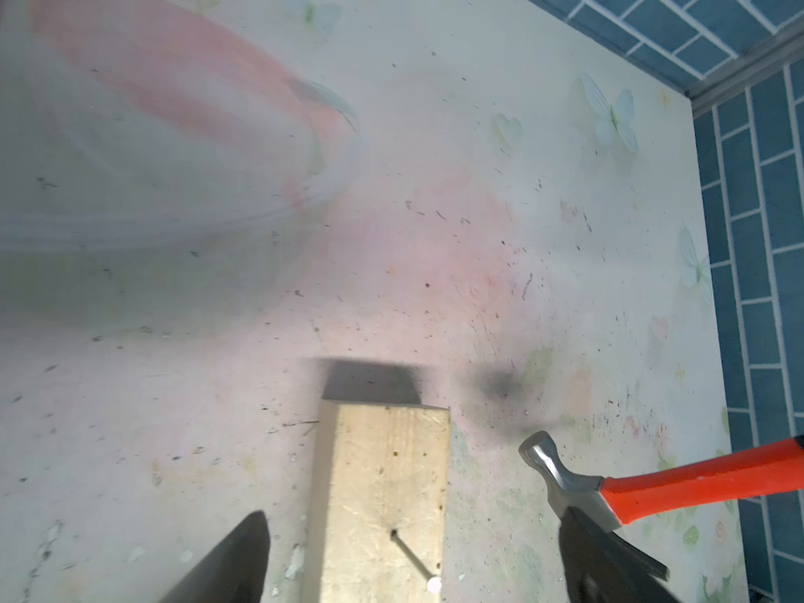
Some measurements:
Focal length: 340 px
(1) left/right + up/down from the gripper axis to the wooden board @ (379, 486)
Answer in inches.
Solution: Left: 0.8 in, down: 3.3 in.
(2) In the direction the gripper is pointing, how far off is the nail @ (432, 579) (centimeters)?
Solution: Roughly 5.6 cm.
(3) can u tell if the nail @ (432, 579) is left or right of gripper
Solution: Right.
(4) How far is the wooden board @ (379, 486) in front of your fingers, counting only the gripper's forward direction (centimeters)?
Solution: Roughly 7.5 cm.
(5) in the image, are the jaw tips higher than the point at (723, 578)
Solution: Yes.
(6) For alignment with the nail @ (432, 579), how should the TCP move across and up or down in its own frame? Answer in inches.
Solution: Right: 0.5 in, down: 5.4 in.
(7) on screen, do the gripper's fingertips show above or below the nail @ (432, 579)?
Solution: Above.
